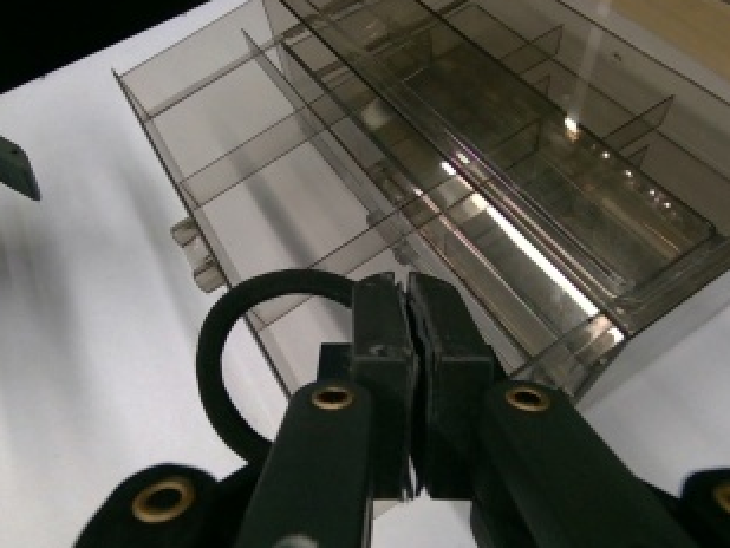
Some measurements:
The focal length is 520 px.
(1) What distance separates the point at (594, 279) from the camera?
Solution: Somewhere near 5.7 in.
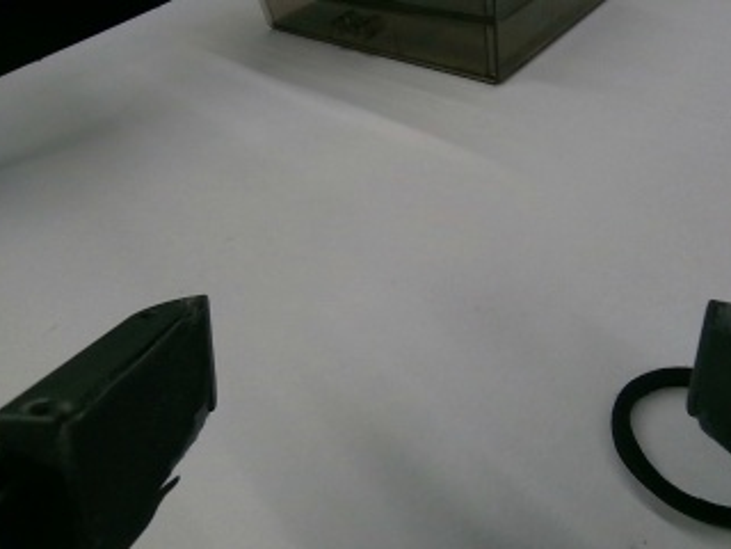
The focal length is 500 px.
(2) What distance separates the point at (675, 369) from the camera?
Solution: Somewhere near 5.8 in.
